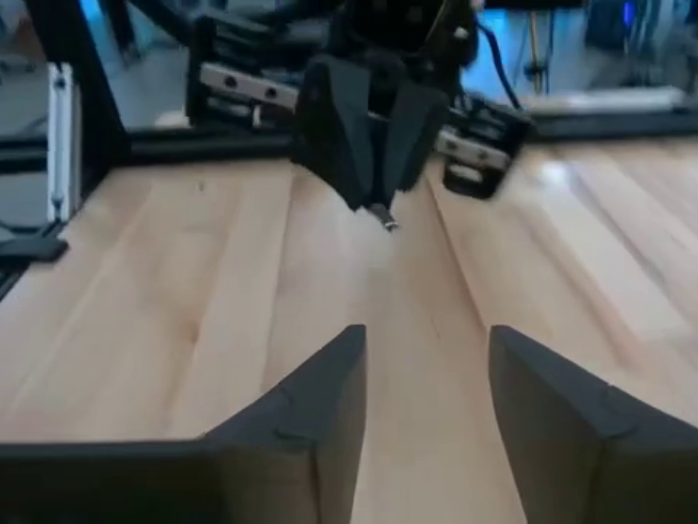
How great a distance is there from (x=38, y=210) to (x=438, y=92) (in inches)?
16.63

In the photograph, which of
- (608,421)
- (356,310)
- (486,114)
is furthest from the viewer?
(356,310)

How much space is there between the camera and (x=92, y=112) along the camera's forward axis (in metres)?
0.488

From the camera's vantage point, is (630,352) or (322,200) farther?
(322,200)

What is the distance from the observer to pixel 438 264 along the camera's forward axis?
35.5 centimetres

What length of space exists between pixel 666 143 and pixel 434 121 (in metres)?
0.441

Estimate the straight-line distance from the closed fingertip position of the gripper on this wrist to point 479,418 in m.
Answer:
0.157

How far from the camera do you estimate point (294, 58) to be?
0.237m

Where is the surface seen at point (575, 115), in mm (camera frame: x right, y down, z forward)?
(279, -180, 560)

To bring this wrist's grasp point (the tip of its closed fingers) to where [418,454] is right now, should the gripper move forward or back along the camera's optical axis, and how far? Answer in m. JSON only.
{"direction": "forward", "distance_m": 0.121}

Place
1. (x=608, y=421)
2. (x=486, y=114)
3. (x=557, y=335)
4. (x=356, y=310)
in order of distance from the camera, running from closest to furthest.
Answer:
(x=608, y=421) < (x=486, y=114) < (x=557, y=335) < (x=356, y=310)

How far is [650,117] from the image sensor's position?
548 mm

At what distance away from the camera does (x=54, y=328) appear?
1.064 ft

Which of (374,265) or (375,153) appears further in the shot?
(374,265)

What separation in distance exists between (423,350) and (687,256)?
23.0 centimetres

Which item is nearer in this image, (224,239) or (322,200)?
(224,239)

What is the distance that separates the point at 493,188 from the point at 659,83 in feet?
8.648

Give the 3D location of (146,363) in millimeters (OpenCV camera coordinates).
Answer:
(-121, 61, 293)

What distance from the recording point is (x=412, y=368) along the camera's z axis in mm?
274

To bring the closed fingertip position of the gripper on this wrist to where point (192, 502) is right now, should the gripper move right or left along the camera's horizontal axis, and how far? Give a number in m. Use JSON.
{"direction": "left", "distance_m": 0.031}

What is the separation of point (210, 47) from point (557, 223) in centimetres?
30.0

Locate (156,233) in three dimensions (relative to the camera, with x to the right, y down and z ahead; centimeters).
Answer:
(-16.2, -2.4, 41.4)

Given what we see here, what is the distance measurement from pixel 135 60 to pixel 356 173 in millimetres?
4492

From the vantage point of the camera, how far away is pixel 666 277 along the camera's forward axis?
0.325 meters

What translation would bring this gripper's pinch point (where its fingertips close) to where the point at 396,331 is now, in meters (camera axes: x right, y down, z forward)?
(0.011, 0.025, 0.192)

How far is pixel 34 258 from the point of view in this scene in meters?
0.385

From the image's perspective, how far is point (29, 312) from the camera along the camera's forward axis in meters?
0.339
